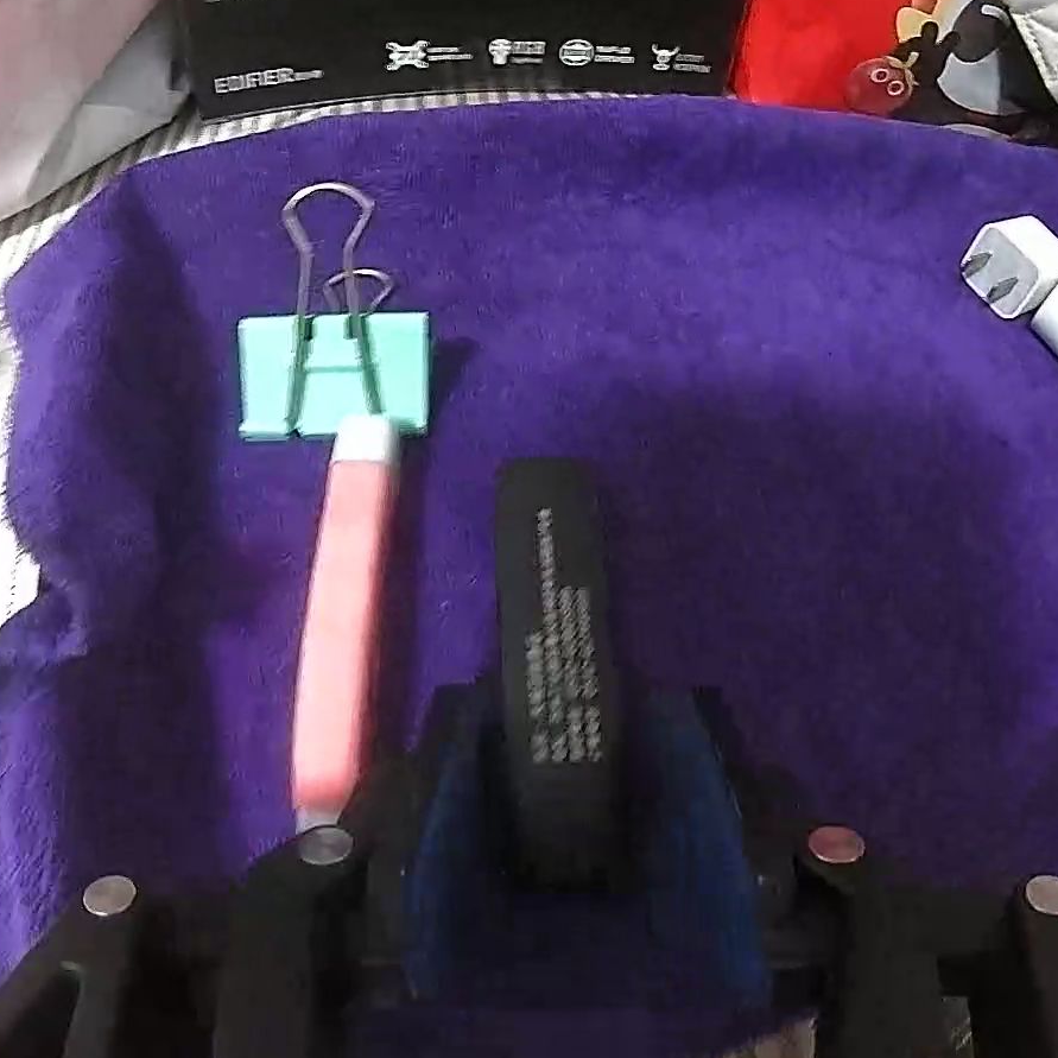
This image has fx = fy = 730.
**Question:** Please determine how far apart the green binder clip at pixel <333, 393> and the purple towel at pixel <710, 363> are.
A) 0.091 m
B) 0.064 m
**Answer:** A) 0.091 m

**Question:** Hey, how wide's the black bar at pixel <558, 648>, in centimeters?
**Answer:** 2.0 cm.

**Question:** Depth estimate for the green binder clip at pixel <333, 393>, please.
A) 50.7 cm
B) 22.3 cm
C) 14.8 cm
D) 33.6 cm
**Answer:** C) 14.8 cm

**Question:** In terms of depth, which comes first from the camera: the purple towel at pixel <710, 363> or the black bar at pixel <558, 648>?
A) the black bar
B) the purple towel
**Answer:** A) the black bar

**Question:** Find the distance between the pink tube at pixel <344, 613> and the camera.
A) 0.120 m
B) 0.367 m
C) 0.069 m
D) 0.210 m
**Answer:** A) 0.120 m

